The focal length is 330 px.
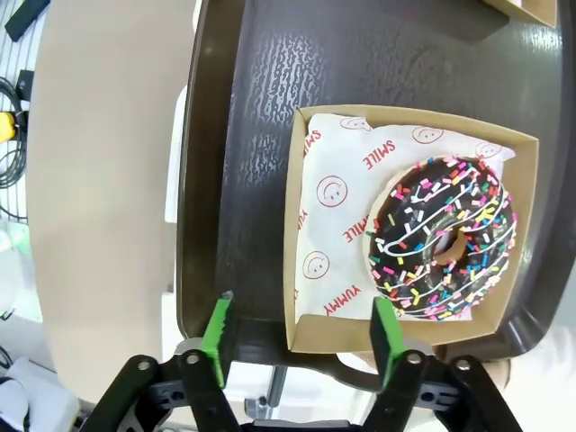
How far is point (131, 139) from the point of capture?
368mm

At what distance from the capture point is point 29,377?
1364 mm

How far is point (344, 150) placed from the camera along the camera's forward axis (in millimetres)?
200

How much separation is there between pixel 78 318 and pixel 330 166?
468 millimetres

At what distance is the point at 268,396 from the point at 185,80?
1.476ft

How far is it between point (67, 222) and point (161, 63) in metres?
0.255

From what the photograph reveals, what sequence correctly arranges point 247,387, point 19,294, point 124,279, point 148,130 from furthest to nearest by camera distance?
1. point 19,294
2. point 247,387
3. point 124,279
4. point 148,130

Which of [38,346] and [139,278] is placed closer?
[139,278]

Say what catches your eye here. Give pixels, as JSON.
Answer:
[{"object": "cardboard-boxed chocolate sprinkle donut", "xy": [443, 236]}]

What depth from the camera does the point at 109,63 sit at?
0.337 m

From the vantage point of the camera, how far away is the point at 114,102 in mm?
352

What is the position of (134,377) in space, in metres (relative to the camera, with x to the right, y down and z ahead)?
(-0.050, 0.050, 0.090)

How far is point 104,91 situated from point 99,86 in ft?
0.036

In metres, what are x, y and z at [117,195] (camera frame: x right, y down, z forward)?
(-0.224, -0.037, 0.386)

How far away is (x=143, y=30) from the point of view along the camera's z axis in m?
0.330

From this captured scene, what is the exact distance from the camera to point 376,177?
20.4 centimetres

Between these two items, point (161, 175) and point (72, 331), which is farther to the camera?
point (72, 331)

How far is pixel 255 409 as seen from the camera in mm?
432
